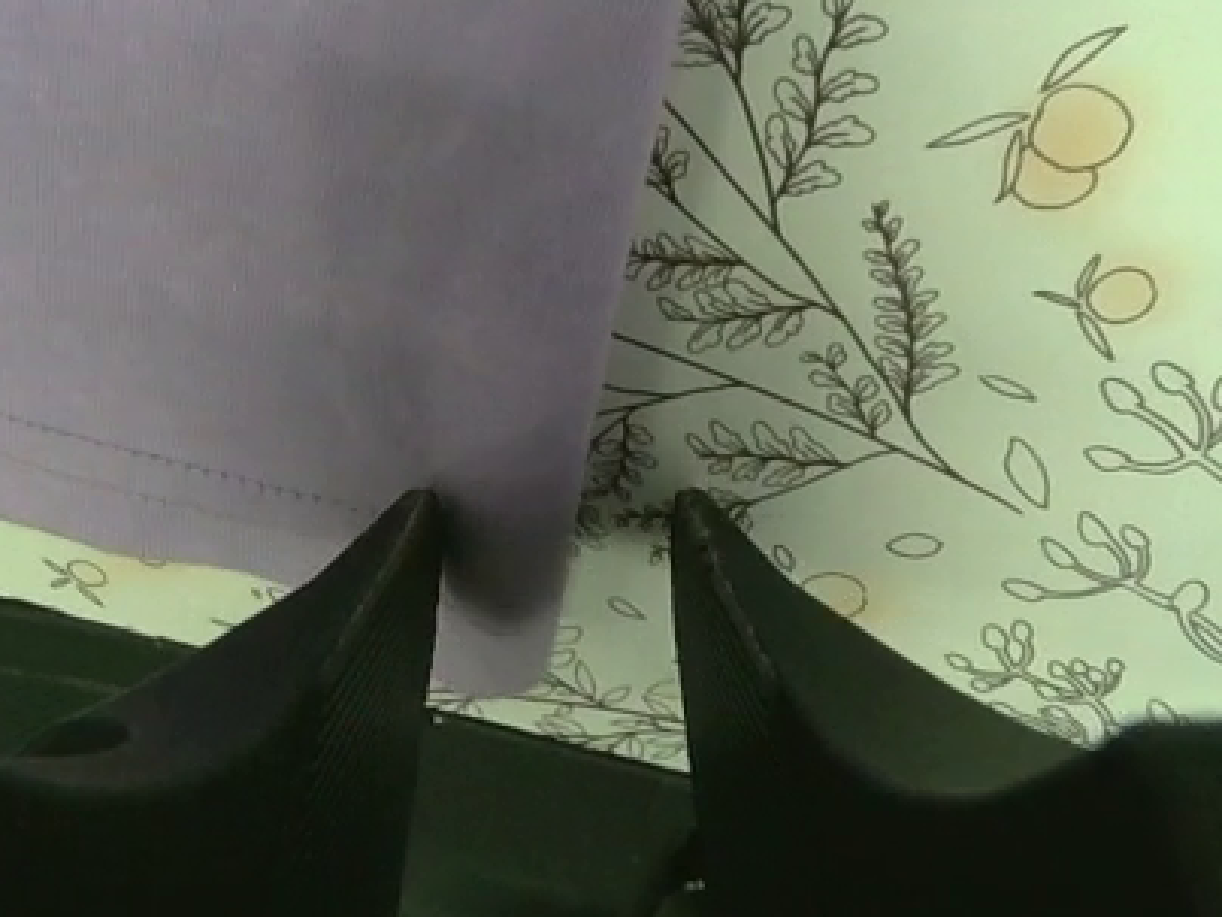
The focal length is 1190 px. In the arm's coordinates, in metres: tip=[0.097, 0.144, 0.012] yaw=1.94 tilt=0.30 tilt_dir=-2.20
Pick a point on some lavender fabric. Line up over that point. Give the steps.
Lavender fabric: pixel (134, 31)
Where the gripper would land: (552, 517)
Gap right in the image: about -0.043 m
Gap up in the image: about 0.061 m
Image right, in the arm's axes = (cos(yaw), sin(yaw)) = (cos(1.94), sin(1.94)) = (-0.361, 0.933)
Image up, in the arm's axes = (-sin(yaw), cos(yaw)) = (-0.933, -0.361)
Move = gap right * image right + gap up * image up = -0.043 * (-0.361, 0.933) + 0.061 * (-0.933, -0.361) = (-0.041, -0.062) m
New position = tip + move = (0.097, 0.144) + (-0.041, -0.062) = (0.056, 0.082) m
Length of the move = sqrt((-0.041)^2 + (-0.062)^2) = 0.074 m
Lined up before the move (within 0.02 m)? 0.074 >= 0.02, so no
